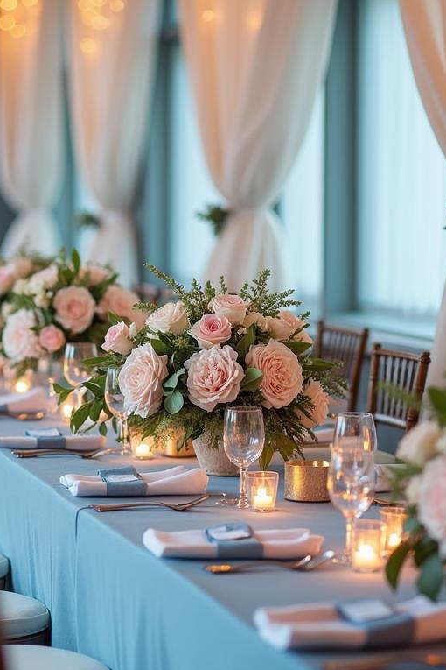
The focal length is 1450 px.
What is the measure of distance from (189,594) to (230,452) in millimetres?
617

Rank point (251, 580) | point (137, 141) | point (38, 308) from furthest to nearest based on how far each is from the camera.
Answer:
1. point (137, 141)
2. point (38, 308)
3. point (251, 580)

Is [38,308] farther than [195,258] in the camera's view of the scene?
No

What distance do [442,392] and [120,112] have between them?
7.80m

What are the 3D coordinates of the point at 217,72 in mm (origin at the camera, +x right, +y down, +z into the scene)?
(-31, -1451, 7984)

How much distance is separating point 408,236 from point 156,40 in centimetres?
335

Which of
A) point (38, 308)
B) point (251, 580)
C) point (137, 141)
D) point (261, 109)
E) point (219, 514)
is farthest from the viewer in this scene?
point (137, 141)

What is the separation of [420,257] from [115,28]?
11.7ft

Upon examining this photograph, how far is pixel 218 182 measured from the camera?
7918 millimetres

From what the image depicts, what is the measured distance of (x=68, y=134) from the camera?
42.1 ft

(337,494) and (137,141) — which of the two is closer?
(337,494)

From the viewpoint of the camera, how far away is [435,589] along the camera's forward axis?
220cm

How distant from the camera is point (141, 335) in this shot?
11.5 feet

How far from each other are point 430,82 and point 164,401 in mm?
2599

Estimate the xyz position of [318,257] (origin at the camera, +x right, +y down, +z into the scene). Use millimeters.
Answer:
(534, -434, 8103)

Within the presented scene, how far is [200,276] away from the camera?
30.8ft

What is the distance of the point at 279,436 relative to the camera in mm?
3408

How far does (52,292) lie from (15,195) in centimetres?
782

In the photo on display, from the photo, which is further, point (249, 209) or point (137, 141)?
point (137, 141)

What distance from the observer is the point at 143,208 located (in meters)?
10.5

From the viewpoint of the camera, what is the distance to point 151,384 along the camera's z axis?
3372 mm

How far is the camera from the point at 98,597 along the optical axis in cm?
302

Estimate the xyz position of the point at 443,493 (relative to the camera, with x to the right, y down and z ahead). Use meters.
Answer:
(0.32, 0.23, 2.12)
